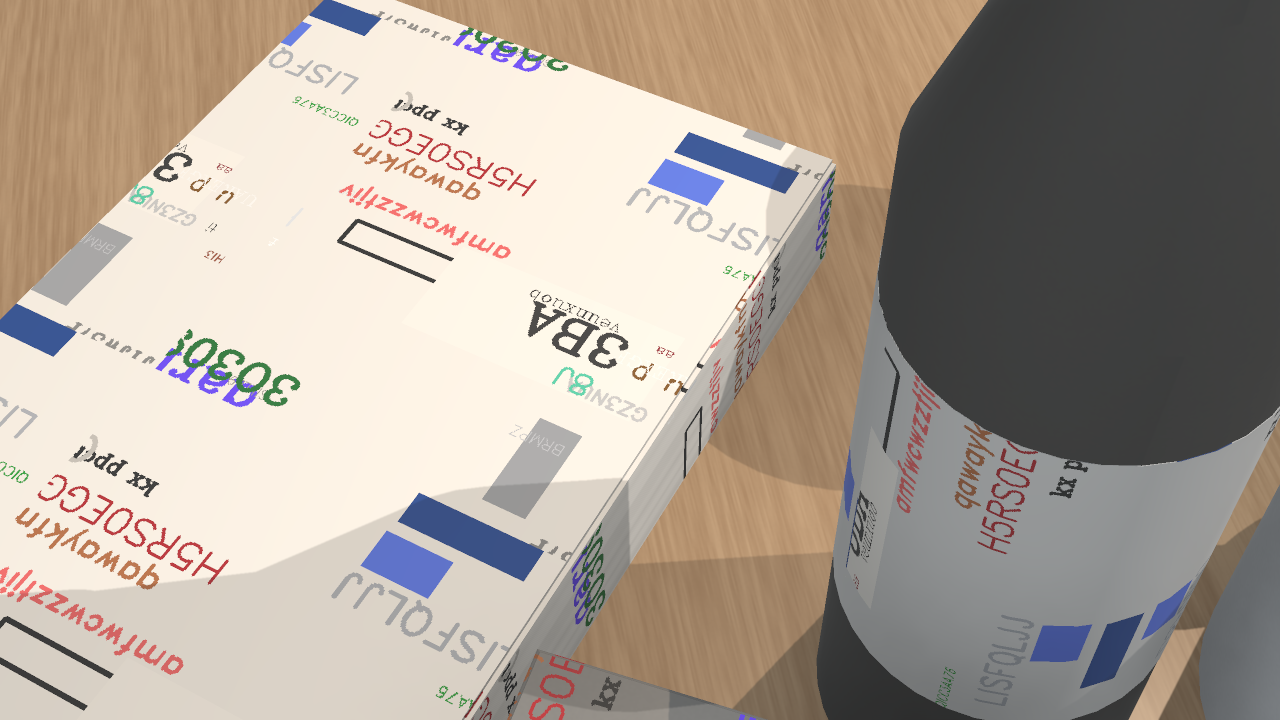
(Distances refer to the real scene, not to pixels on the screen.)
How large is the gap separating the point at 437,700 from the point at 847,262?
0.16 m

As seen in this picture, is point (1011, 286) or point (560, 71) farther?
point (560, 71)

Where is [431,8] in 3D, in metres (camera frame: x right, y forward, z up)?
(-0.057, 0.451, 0.096)

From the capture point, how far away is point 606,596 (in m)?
0.33

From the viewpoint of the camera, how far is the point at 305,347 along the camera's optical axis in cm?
33.6

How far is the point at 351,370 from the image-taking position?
0.33m

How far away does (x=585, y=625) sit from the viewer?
0.33 m

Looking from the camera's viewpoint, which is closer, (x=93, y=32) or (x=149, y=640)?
(x=149, y=640)

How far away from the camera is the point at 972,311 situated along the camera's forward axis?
0.678 ft

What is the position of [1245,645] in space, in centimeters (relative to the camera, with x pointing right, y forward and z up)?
(10.9, 29.7, -5.1)

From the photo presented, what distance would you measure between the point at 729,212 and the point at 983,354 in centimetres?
15.4

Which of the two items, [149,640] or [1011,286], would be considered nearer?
[1011,286]

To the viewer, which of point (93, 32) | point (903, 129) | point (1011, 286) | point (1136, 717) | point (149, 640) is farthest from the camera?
point (93, 32)

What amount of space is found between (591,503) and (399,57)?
0.442ft

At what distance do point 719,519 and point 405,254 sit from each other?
3.43 inches

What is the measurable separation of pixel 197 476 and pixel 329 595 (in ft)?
0.13

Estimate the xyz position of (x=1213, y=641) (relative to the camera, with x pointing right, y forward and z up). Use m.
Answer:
(0.110, 0.317, -0.054)

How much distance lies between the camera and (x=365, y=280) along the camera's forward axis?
13.68 inches

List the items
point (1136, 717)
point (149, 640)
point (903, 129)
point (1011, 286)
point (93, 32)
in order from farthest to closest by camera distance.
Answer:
point (93, 32), point (1136, 717), point (149, 640), point (903, 129), point (1011, 286)

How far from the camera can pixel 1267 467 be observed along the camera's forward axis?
0.35 metres

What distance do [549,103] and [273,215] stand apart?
0.224ft

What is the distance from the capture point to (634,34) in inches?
17.45

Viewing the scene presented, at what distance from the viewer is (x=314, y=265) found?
0.35m
